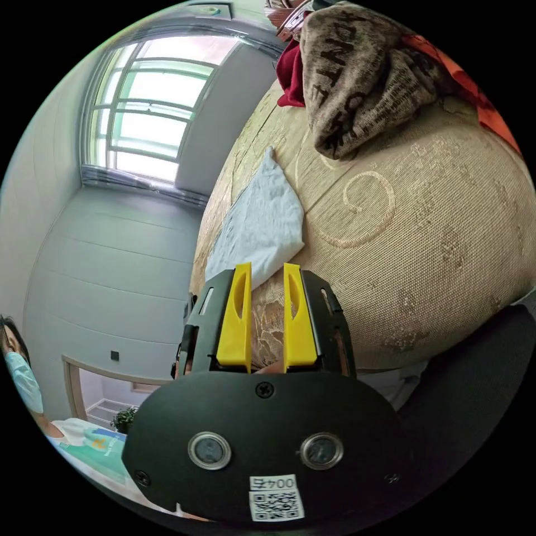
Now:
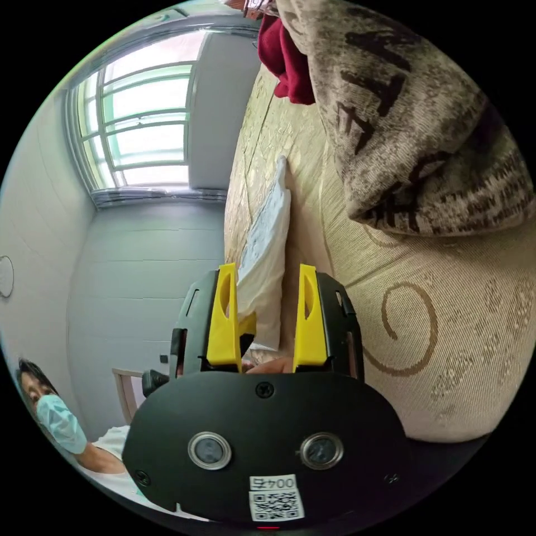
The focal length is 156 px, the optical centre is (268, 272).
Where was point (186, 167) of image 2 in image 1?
[176, 165]
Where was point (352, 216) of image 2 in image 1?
[317, 145]
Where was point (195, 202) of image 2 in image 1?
[175, 202]
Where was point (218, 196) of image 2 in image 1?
[199, 200]
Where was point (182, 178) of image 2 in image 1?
[169, 177]
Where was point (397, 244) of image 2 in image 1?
[349, 161]
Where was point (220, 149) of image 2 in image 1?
[212, 155]
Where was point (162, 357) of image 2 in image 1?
[113, 353]
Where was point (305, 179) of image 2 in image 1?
[287, 156]
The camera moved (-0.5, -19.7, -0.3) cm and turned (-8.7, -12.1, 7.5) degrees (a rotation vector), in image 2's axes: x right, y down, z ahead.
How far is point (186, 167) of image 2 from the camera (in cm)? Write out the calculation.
Match in image 1: (176, 165)
Lens distortion: too large to triangulate
Depth by eye ~ 240.2 cm
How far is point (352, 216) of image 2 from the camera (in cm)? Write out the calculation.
Match in image 1: (317, 145)
Lens distortion: too large to triangulate
Depth by eye ~ 15.9 cm
